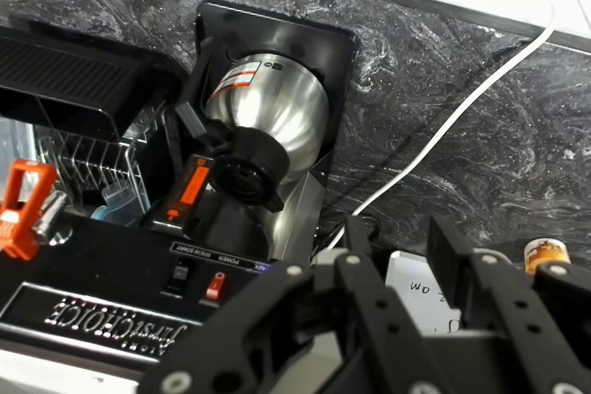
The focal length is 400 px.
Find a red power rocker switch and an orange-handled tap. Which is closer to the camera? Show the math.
Red power rocker switch: at (215, 285), depth ≈ 30.2 cm
Orange-handled tap: at (23, 210), depth ≈ 25.7 cm
Compare the depths: 25.7 < 30.2
Closer to the camera: orange-handled tap
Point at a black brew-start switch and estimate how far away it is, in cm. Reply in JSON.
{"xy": [178, 278], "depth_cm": 30.1}
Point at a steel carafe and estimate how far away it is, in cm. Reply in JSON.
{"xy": [275, 100], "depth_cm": 51.0}
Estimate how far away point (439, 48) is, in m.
0.523
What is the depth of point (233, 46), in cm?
56.3
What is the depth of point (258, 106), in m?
0.504
